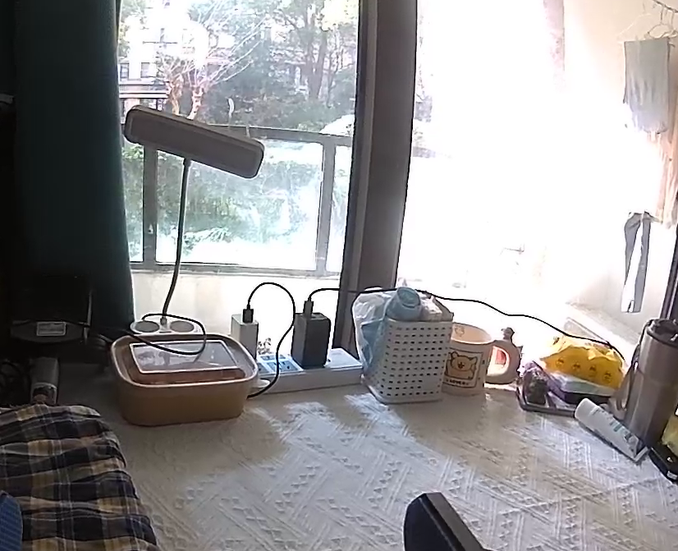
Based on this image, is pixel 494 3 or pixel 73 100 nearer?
pixel 73 100

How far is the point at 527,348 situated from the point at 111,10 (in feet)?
2.564

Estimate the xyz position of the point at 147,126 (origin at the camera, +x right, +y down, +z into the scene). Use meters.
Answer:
(-0.197, -0.167, 0.505)

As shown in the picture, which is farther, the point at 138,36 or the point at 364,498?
the point at 138,36

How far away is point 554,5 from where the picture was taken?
6.332 ft

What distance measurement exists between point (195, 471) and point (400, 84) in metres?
0.596

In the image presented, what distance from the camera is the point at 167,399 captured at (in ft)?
1.678

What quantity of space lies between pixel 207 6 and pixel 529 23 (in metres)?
1.763

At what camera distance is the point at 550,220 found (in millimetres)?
2248

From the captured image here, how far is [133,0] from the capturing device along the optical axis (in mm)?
653

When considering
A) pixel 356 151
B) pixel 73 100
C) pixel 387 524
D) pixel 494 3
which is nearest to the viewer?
pixel 387 524

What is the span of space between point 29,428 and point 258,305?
16.00 inches

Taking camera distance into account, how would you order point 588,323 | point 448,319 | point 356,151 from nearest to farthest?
point 448,319 → point 356,151 → point 588,323

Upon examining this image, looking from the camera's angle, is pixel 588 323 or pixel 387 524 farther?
pixel 588 323

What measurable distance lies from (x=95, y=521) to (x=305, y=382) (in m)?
0.413

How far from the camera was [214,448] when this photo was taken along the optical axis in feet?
1.641

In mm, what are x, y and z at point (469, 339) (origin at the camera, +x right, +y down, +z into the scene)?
(205, 92, 766)

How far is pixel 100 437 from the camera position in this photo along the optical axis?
0.369 meters

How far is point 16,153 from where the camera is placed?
0.490m

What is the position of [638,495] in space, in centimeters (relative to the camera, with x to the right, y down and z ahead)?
(38.1, 23.5, 49.4)

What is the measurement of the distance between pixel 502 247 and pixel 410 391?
1818 mm

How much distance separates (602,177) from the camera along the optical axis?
199.0cm

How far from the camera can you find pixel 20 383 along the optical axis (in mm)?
459
